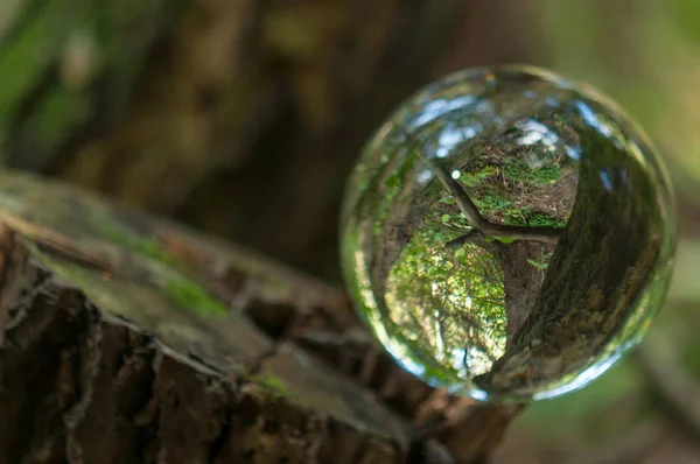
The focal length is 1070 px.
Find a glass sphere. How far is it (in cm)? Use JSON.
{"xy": [509, 234], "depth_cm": 24.6}
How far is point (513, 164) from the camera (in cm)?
24.9
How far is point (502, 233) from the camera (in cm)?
24.6
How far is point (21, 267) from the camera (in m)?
0.264
